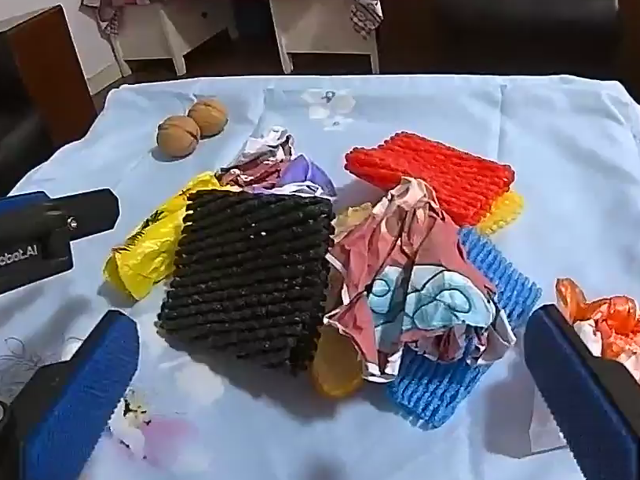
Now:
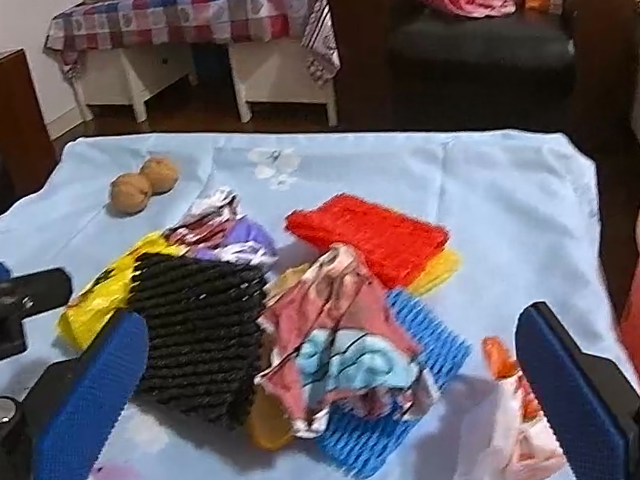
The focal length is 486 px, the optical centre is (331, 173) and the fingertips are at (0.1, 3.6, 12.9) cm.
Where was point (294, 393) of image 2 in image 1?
[367, 334]
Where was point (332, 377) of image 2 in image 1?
[407, 316]
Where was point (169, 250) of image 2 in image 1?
[224, 188]
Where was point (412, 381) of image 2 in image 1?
[491, 321]
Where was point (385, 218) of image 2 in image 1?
[449, 157]
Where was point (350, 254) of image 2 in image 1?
[422, 187]
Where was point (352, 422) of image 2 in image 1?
[423, 366]
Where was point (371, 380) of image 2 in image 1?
[450, 319]
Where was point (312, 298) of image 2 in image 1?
[383, 233]
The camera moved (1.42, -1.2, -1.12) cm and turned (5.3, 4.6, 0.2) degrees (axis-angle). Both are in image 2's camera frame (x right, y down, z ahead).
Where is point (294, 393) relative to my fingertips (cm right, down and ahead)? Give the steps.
Match in image 1: (367, 334)
Lens distortion: too large to triangulate
Depth by eye ≈ 17.4 cm
Right of the camera ≈ -1.4 cm
Down from the camera ≈ 8.5 cm
Offset = (right, down, depth) − fingertips = (-1.4, 8.5, 17.4) − (0.1, 3.6, 12.9) = (-1.5, 4.9, 4.5) cm
Would the fingertips close on that exact spot? no
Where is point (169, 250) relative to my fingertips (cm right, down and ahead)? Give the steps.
Match in image 1: (224, 188)
Lens distortion: too large to triangulate
Depth by eye ≈ 30.1 cm
Right of the camera ≈ -10.6 cm
Down from the camera ≈ 5.0 cm
Offset = (right, down, depth) − fingertips = (-10.6, 5.0, 30.1) − (0.1, 3.6, 12.9) = (-10.7, 1.4, 17.2) cm
Would the fingertips close on that exact spot? no
